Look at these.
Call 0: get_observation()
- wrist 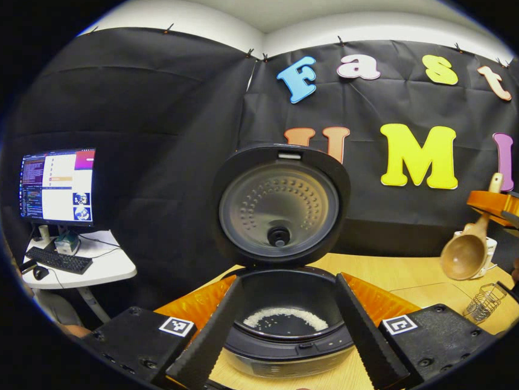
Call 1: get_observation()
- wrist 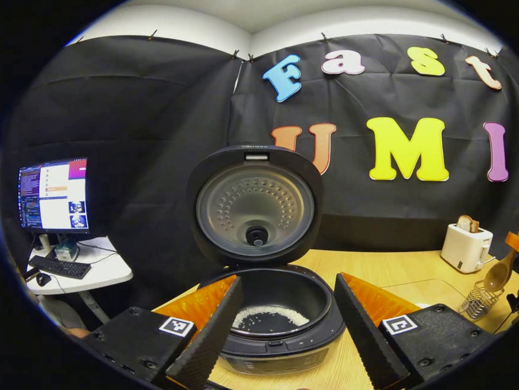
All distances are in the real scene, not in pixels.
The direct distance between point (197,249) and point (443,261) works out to 116cm.
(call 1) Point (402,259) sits 53cm from the camera.
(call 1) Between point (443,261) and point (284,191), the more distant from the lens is point (443,261).
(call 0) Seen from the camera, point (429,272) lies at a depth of 41cm.
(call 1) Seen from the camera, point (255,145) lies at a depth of 26cm.
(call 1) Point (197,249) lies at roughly 98cm from the camera.
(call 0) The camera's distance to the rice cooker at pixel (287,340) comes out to 16cm.
